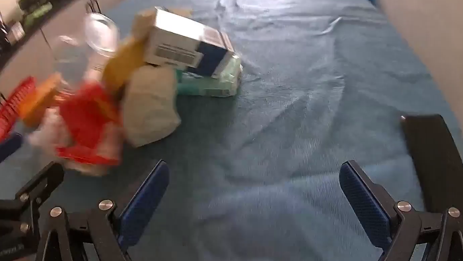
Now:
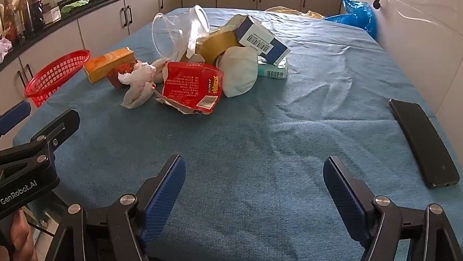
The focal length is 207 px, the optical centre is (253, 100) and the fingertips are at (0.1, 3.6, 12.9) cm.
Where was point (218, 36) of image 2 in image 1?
[124, 54]
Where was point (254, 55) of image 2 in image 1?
[166, 80]
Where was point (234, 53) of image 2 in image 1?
[136, 83]
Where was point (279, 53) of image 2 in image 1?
[216, 60]
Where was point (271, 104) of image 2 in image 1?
[203, 154]
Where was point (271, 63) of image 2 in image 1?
[208, 75]
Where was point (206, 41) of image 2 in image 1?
[110, 63]
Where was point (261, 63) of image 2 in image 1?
[193, 79]
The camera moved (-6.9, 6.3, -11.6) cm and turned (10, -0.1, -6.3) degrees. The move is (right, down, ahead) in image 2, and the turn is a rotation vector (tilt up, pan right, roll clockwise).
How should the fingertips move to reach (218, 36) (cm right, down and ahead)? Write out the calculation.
In image 1: (124, 54)
Lens distortion: too large to triangulate
Depth ≈ 28.0 cm
Right of the camera ≈ -5.1 cm
Down from the camera ≈ -9.1 cm
From the fingertips = (right, down, depth) − fingertips = (-5.1, -9.1, 28.0) − (0.1, 3.6, 12.9) = (-5.2, -12.7, 15.1) cm
Between the fingers? no
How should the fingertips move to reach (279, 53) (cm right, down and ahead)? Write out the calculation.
In image 1: (216, 60)
Lens distortion: small
With the camera's turn undone = (216, 60) rotated by (-10, 0.1, 6.3) degrees = (220, 93)
Disparity in x = 220 − 279 = -59 px
Pixels from centre = 220 − 253 = -33 px
Depth = (focal length × move right − pixels from centre × move ahead) ÷ disparity = (207 × (-6.9) − (-33) × (-11.6)) ÷ (-59) = (-1428.3 − 382.8) ÷ (-59) = -1811.1 ÷ (-59) = 30.7 cm
Right of the camera ≈ 3.9 cm
Down from the camera ≈ -7.3 cm
From the fingertips = (right, down, depth) − fingertips = (3.9, -7.3, 30.7) − (0.1, 3.6, 12.9) = (3.8, -10.9, 17.8) cm
Between the fingers? no
